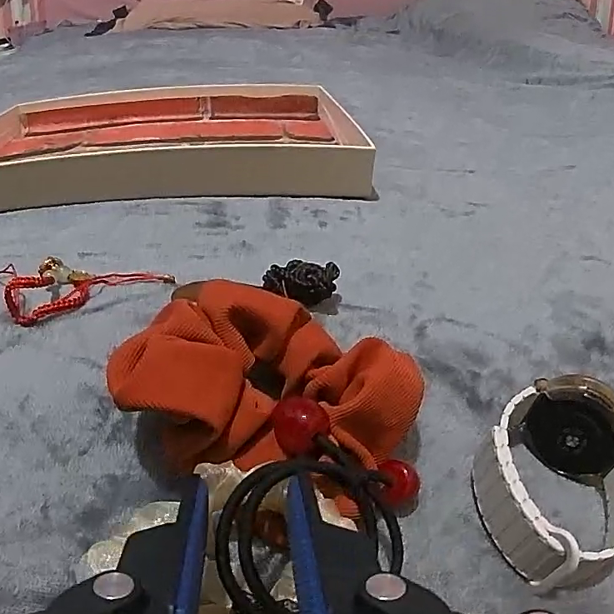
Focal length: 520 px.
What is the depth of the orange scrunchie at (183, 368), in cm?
15.8
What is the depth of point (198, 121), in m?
0.477
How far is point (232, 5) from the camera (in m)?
1.461
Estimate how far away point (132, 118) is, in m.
0.488
